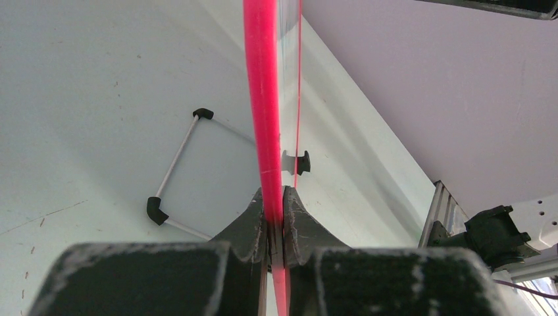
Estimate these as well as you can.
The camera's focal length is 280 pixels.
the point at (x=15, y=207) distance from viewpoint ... 19 cm
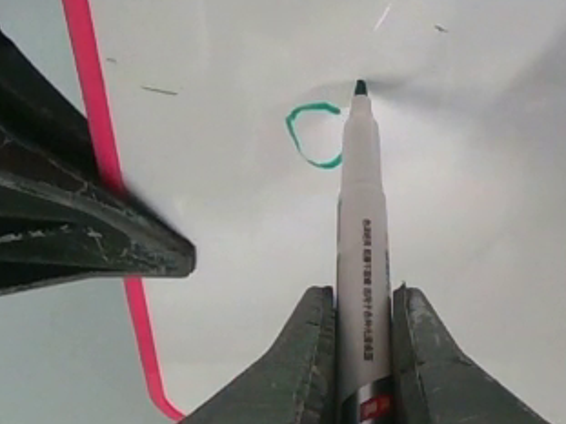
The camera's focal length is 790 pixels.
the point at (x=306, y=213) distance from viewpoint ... 22 cm
